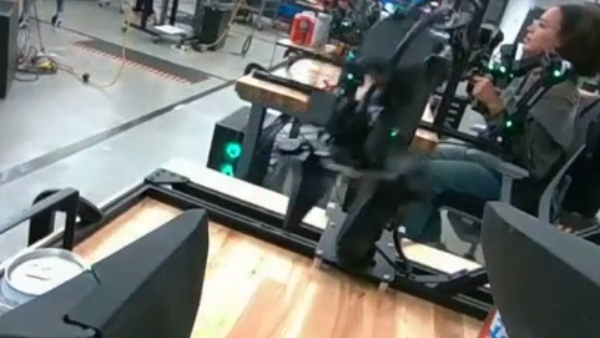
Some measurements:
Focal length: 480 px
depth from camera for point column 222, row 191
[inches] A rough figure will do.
35 in
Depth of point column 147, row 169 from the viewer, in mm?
2854 mm
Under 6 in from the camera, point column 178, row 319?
yep
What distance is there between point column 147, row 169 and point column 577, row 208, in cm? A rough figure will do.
223 cm
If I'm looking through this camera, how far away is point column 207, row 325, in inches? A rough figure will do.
23 in
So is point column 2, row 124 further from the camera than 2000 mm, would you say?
yep
